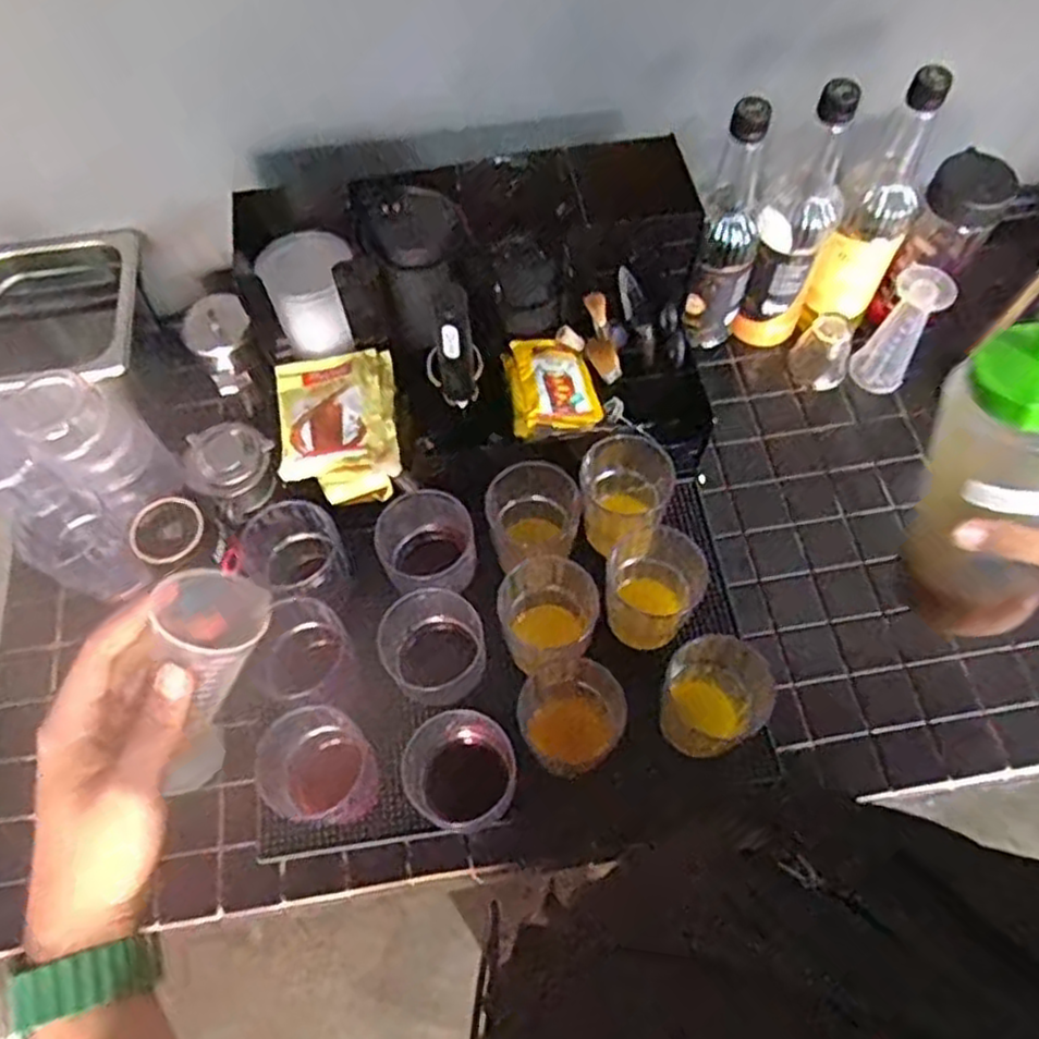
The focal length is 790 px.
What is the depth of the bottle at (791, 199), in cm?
76.7
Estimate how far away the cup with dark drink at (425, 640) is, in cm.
66.6
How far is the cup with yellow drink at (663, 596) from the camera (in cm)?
68.2
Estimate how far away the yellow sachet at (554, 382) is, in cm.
72.2
